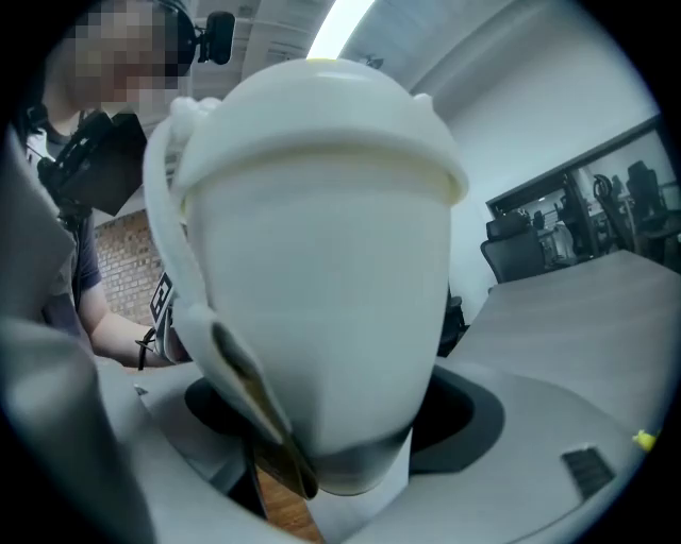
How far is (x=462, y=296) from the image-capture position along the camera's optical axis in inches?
62.88

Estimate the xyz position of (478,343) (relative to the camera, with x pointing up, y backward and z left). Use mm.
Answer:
(-225, -377, -428)

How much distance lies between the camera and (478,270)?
4.554 ft

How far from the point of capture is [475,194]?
1230 mm

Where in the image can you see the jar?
(319, 267)

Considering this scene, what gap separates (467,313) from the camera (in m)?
1.571

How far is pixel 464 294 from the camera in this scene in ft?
5.153

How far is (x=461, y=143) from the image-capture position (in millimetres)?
1150

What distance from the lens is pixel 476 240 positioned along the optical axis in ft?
4.412

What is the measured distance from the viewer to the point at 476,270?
140.9 centimetres
